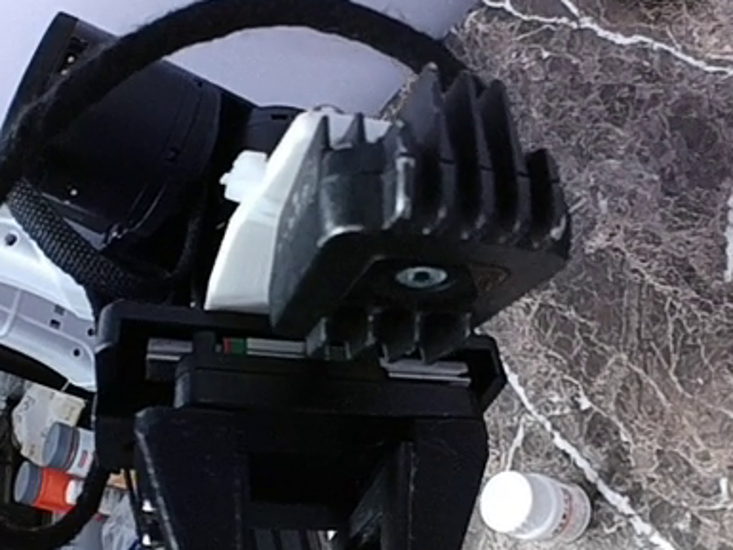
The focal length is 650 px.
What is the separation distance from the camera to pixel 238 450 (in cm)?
12.7

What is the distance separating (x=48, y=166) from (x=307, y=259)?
0.122 m

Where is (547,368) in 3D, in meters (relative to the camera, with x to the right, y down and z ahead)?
(0.105, 0.053, 0.367)

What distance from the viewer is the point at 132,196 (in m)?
0.182

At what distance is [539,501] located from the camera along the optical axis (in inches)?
10.92

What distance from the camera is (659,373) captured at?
12.34 inches

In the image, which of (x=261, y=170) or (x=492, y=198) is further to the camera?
(x=261, y=170)

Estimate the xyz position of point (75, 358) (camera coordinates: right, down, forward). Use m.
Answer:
(-0.205, 0.059, 0.426)

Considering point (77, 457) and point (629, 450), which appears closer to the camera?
point (629, 450)

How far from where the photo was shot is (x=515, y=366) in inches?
15.16

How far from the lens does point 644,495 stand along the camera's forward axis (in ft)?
0.959

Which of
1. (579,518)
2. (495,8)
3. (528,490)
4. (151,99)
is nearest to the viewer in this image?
(151,99)

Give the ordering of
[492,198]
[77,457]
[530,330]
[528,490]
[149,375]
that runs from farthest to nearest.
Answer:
1. [77,457]
2. [530,330]
3. [528,490]
4. [149,375]
5. [492,198]

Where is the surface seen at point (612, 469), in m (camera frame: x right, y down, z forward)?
(0.128, 0.099, 0.312)

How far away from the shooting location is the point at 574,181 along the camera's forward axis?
404mm

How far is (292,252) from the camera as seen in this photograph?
0.313 ft

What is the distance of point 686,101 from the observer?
35.7 cm

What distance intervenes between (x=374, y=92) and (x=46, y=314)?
370 mm

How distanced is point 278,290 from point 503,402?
300 mm

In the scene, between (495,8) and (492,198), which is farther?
(495,8)

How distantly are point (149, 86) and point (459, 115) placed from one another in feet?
0.413

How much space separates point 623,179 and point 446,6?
0.298 meters

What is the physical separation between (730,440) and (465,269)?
0.257 m
